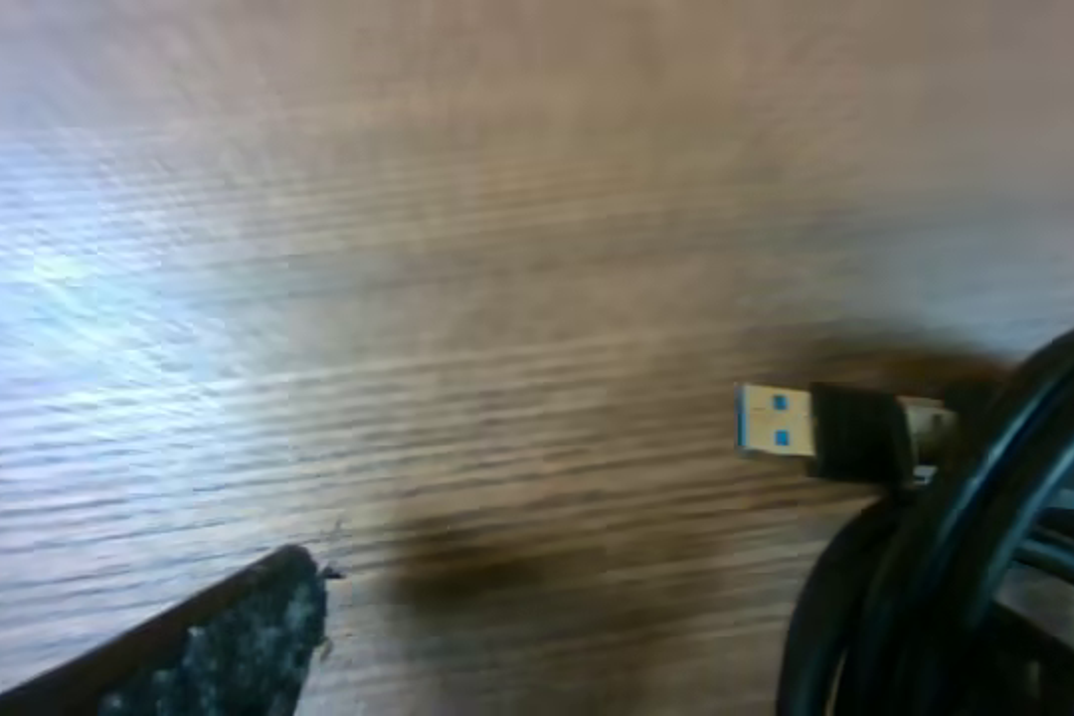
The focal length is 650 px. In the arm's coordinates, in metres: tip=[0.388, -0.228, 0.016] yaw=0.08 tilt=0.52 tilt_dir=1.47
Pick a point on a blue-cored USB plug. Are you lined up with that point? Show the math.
Blue-cored USB plug: at (784, 422)
Where the gripper would land: (588, 549)
Gap right in the picture ≈ 0.036 m
Gap up in the picture ≈ 0.024 m
Picture right, in the arm's axes = (cos(yaw), sin(yaw)) = (cos(0.08), sin(0.08)) = (0.997, 0.080)
Picture up, in the arm's axes = (-sin(yaw), cos(yaw)) = (-0.080, 0.997)
Move = gap right × picture right + gap up × picture up = 0.036 × (0.997, 0.080) + 0.024 × (-0.080, 0.997) = (0.034, 0.027) m
Target = tip + move = (0.388, -0.228) + (0.034, 0.027) = (0.422, -0.201) m
Distance to move = √(0.034² + 0.027²) = 0.043 m
Lined up (within 0.02 m)? 0.043 ≥ 0.02, so no
